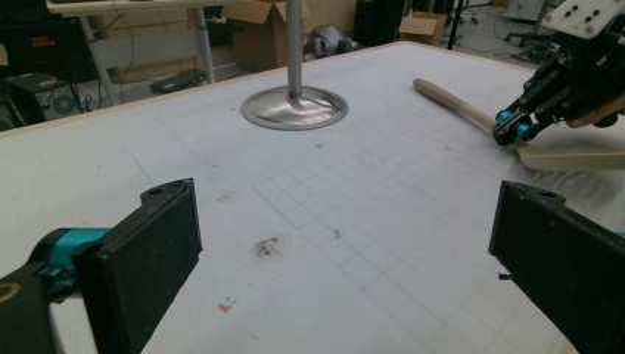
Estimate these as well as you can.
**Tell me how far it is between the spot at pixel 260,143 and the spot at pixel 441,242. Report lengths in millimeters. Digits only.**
221

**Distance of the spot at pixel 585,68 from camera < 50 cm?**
yes

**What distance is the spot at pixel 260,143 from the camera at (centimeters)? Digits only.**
37.0

